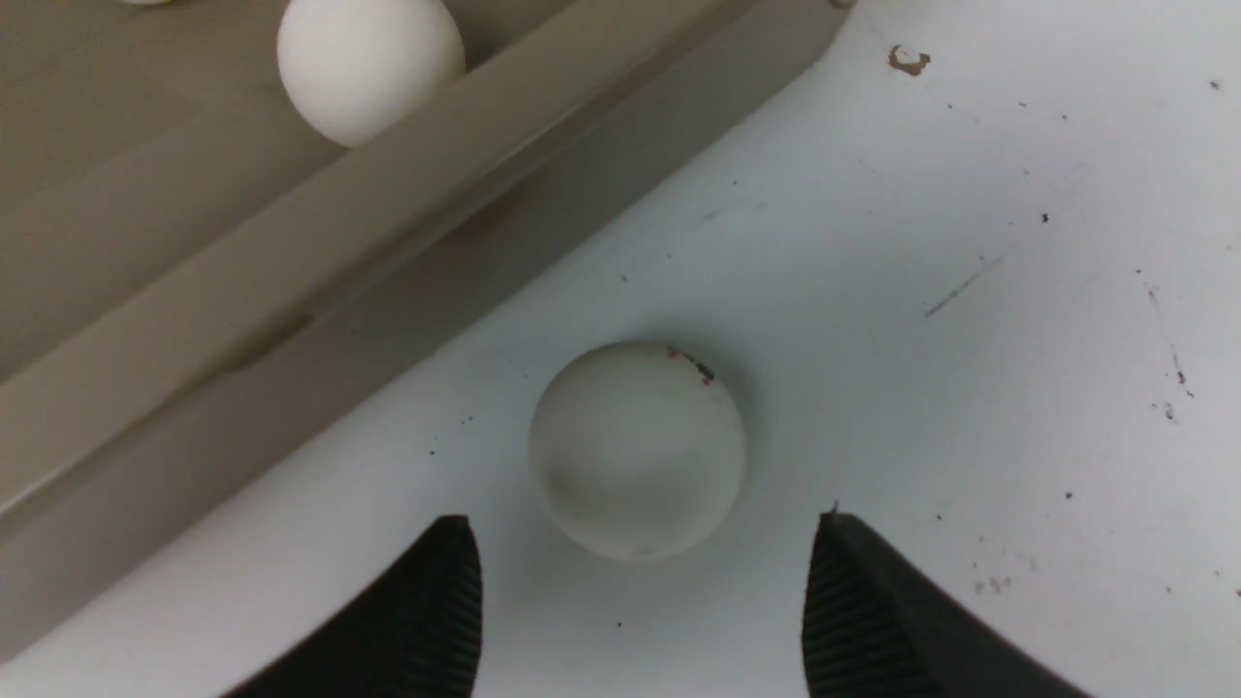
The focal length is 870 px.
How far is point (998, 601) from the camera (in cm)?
16.9
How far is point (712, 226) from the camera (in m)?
0.20
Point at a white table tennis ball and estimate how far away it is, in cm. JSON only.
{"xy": [635, 429], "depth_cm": 14.9}
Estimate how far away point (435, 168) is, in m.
0.10
